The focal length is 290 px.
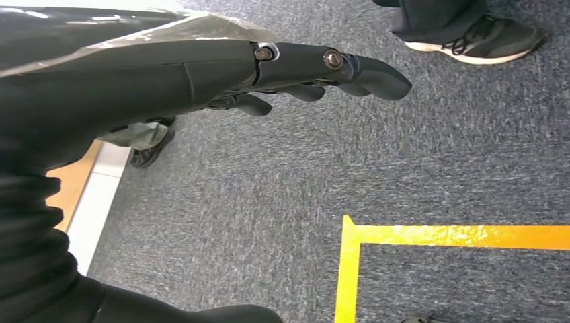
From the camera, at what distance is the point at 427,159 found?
745mm

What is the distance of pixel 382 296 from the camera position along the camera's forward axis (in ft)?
2.325

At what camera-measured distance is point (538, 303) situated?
0.544 metres

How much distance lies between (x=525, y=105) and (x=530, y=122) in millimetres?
46

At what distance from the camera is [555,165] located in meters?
0.589

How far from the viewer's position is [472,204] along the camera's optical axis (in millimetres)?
656

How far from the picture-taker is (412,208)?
0.730m

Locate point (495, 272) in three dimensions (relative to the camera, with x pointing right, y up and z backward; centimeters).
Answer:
(43.5, -22.6, -59.6)

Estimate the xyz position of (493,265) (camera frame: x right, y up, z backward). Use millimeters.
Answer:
(435, -212, -601)

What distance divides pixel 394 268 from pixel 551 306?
287 mm

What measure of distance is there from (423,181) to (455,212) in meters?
0.105

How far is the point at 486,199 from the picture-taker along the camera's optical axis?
642 millimetres

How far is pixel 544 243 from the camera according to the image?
0.563 m

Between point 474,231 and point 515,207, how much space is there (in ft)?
0.309

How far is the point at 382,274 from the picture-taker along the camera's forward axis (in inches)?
28.51

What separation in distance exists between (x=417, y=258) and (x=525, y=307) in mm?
208

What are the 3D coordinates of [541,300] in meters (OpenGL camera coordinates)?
(0.482, -0.257, -0.542)

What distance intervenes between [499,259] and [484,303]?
9.5 centimetres
